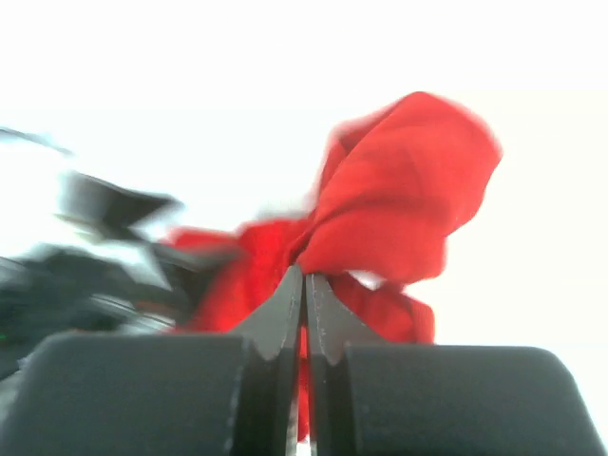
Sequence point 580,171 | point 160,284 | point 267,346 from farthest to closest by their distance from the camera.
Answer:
point 580,171 → point 160,284 → point 267,346

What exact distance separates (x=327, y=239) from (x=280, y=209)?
235mm

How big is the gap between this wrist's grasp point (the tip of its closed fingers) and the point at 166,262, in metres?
0.14

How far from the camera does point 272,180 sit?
1.256 feet

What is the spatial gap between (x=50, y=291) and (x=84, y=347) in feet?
0.81

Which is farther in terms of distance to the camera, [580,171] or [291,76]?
[291,76]

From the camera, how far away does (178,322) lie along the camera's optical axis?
26.7 cm

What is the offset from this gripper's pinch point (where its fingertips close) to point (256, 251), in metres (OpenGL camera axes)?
(-0.046, 0.000, -0.215)

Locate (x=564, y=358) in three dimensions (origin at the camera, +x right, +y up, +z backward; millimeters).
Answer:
(236, -114, -333)

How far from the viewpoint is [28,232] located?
482mm

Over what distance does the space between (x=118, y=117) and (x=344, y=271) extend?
1.278ft

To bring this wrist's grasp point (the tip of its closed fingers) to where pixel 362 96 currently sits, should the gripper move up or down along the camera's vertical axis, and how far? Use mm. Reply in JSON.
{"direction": "up", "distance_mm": 147}

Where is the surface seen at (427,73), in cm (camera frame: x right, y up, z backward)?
(11.0, 14.4, -33.3)

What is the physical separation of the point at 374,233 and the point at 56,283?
0.20 m

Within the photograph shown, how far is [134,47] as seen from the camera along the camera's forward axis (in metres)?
0.41

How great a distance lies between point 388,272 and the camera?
159 mm

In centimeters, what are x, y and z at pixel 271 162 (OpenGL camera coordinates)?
(-3.5, 7.2, -38.1)

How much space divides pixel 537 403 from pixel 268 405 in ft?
0.12

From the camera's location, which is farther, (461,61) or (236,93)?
(236,93)

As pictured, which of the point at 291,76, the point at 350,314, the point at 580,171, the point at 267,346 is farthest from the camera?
the point at 291,76

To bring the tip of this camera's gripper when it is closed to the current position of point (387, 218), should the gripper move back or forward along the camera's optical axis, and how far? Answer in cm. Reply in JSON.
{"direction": "forward", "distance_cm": 2.7}

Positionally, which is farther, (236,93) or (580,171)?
(236,93)

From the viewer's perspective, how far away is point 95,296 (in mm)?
243

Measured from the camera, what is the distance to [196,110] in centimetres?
39.6

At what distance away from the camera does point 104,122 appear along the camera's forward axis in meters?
0.43

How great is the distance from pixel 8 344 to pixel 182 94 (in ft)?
0.93

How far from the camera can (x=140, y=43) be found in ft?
1.33
